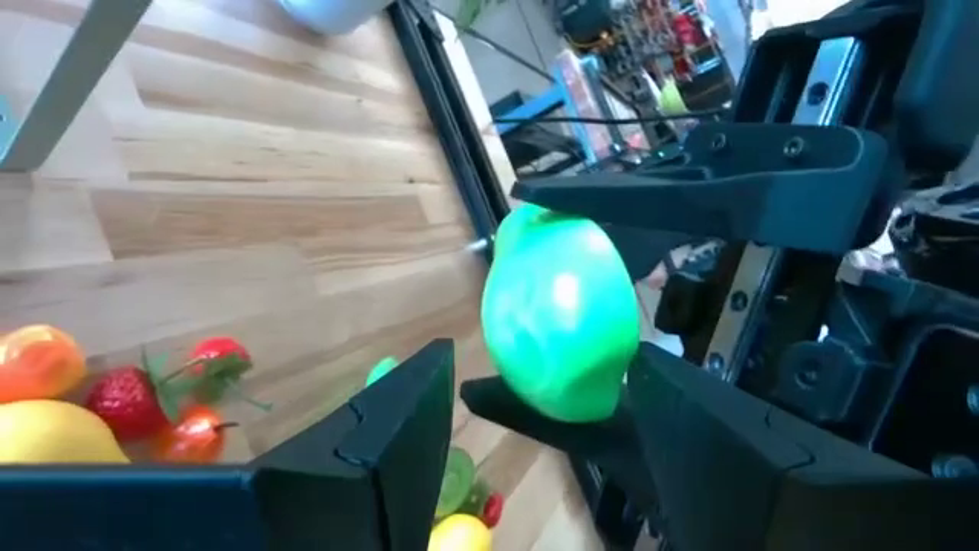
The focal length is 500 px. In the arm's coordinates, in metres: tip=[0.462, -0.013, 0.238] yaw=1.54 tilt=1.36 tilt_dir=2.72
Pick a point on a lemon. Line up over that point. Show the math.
Lemon: pixel (52, 433)
Where the gripper would land: (523, 370)
Offset right in the picture ≈ -0.022 m
Offset up in the picture ≈ 0.017 m (measured in the arm's xy plane; from this camera angle, the point appears below the landing spot)
Picture right, in the arm's axes = (cos(yaw), sin(yaw)) = (cos(1.54), sin(1.54)) = (0.031, 1.000)
Picture up, in the arm's axes = (-sin(yaw), cos(yaw)) = (-1.000, 0.031)
Move = offset right · picture right + offset up · picture up = -0.022 · (0.031, 1.000) + 0.017 · (-1.000, 0.031) = (-0.018, -0.021) m
New position = tip + move = (0.462, -0.013) + (-0.018, -0.021) = (0.444, -0.034) m
Distance to move = √((-0.018)² + (-0.021)²) = 0.028 m
Lined up before moving (within 0.02 m)? 0.028 ≥ 0.02, so no
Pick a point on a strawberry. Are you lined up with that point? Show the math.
Strawberry: pixel (124, 403)
Where the gripper would land: (523, 370)
Offset right in the picture ≈ -0.004 m
Offset up in the picture ≈ 0.041 m (measured in the arm's xy plane; from this camera angle, the point appears below the landing spot)
Picture right, in the arm's axes = (cos(yaw), sin(yaw)) = (cos(1.54), sin(1.54)) = (0.031, 1.000)
Picture up, in the arm's axes = (-sin(yaw), cos(yaw)) = (-1.000, 0.031)
Move = offset right · picture right + offset up · picture up = -0.004 · (0.031, 1.000) + 0.041 · (-1.000, 0.031) = (-0.041, -0.003) m
New position = tip + move = (0.462, -0.013) + (-0.041, -0.003) = (0.421, -0.016) m
Distance to move = √((-0.041)² + (-0.003)²) = 0.041 m
Lined up (within 0.02 m)? 0.041 ≥ 0.02, so no
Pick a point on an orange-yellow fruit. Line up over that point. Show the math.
Orange-yellow fruit: pixel (42, 357)
Where the gripper would land: (523, 370)
Offset right in the picture ≈ -0.036 m
Offset up in the picture ≈ 0.045 m
Picture right, in the arm's axes = (cos(yaw), sin(yaw)) = (cos(1.54), sin(1.54)) = (0.031, 1.000)
Picture up, in the arm's axes = (-sin(yaw), cos(yaw)) = (-1.000, 0.031)
Move = offset right · picture right + offset up · picture up = -0.036 · (0.031, 1.000) + 0.045 · (-1.000, 0.031) = (-0.046, -0.035) m
New position = tip + move = (0.462, -0.013) + (-0.046, -0.035) = (0.416, -0.048) m
Distance to move = √((-0.046)² + (-0.035)²) = 0.058 m
Lined up before moving (within 0.02 m)? 0.058 ≥ 0.02, so no
